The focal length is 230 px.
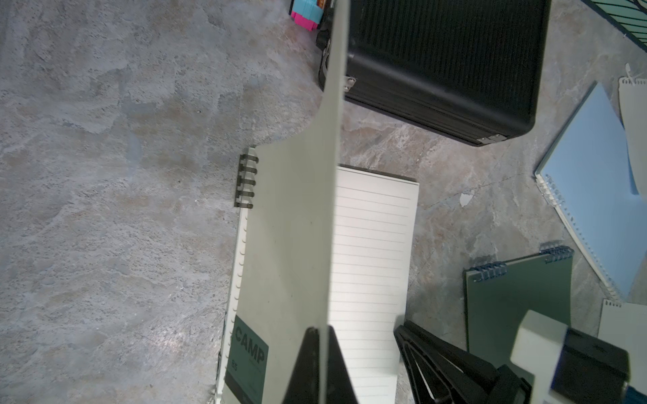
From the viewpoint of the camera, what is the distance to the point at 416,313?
0.258 m

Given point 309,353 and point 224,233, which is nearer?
point 309,353

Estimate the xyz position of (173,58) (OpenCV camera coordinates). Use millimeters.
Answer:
(-124, -116, 191)

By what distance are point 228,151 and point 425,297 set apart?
25.7cm

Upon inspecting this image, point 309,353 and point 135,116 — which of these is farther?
point 135,116

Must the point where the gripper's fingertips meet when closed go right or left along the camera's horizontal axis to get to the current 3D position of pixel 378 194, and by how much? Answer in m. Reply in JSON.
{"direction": "right", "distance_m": 0.062}

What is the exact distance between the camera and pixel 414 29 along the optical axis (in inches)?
7.07

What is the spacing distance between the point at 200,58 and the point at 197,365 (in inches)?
9.85

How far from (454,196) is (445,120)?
91 millimetres

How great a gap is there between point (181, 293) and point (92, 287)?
63mm

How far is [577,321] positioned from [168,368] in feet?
1.733

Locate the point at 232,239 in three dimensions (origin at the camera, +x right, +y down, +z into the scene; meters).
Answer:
(-0.078, 0.029, 0.203)

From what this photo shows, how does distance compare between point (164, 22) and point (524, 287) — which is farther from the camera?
point (524, 287)

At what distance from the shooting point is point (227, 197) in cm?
20.2

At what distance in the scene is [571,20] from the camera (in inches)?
12.56

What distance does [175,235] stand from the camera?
19.1 cm

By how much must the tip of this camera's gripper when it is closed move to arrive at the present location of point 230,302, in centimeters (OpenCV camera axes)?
(-7.9, 3.1, 10.7)

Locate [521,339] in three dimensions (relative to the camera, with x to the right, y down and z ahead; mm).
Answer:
(135, 84, 151)

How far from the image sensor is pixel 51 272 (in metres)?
0.170

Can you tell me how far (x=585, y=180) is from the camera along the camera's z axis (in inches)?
12.76

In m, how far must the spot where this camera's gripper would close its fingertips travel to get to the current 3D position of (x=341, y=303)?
0.145

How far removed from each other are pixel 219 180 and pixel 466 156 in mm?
277

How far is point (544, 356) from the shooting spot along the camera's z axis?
142 millimetres

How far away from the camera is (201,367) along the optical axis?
198 millimetres

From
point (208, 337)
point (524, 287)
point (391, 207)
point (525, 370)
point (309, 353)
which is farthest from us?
point (524, 287)

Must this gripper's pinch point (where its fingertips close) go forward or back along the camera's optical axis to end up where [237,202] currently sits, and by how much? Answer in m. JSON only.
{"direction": "forward", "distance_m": 0.107}

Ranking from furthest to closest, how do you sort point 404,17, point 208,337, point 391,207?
1. point 391,207
2. point 208,337
3. point 404,17
